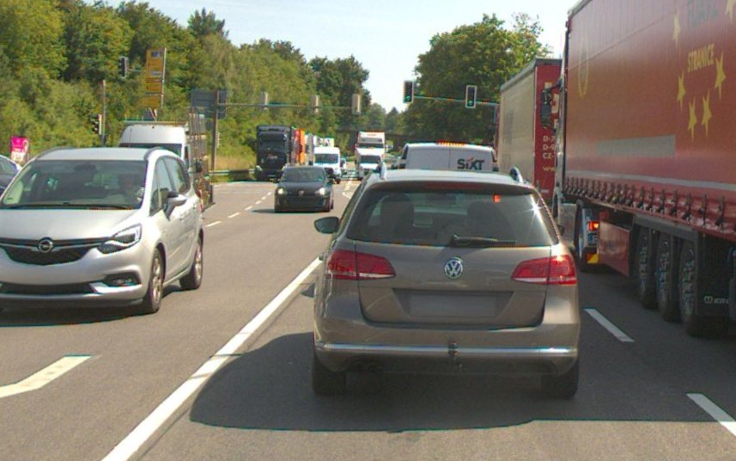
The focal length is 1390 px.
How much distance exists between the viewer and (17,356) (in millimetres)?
11291

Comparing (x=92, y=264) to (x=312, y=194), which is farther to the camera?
(x=312, y=194)

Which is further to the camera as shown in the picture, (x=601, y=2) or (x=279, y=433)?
(x=601, y=2)

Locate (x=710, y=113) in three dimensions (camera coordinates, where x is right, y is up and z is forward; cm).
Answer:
(300, 98, 1194)

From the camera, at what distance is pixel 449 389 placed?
30.0 ft

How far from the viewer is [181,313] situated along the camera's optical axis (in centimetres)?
1428

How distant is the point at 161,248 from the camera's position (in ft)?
48.3

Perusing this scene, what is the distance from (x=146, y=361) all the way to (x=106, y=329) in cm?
221

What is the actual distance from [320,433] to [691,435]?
2.11 metres

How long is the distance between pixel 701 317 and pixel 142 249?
18.5 feet

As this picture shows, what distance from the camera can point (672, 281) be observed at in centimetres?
1419

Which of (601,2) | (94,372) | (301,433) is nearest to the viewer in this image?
(301,433)

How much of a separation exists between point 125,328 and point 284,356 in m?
2.52

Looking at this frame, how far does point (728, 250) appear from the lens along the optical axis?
1239 cm

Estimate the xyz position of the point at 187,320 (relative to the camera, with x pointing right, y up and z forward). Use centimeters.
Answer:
(-174, -82, 1374)

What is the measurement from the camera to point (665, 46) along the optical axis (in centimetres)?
1421

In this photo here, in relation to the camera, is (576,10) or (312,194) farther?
(312,194)

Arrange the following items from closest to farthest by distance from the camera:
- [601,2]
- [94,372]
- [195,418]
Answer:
[195,418], [94,372], [601,2]

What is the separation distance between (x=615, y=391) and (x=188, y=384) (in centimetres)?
290

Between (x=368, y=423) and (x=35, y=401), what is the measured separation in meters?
2.26

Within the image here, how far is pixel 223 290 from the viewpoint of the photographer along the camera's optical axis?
16929mm

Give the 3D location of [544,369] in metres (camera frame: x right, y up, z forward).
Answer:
(1.09, -0.82, 8.53)

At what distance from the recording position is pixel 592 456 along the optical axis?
291 inches
